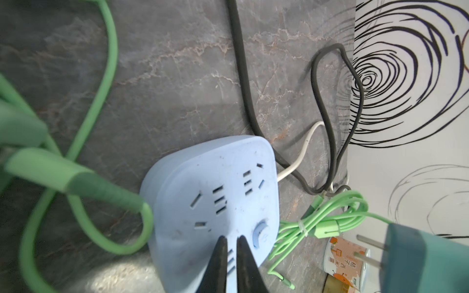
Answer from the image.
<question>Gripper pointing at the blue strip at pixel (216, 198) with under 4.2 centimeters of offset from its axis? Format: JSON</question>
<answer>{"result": true}</answer>
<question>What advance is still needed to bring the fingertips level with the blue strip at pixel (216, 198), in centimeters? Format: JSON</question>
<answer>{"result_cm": 0.9}</answer>
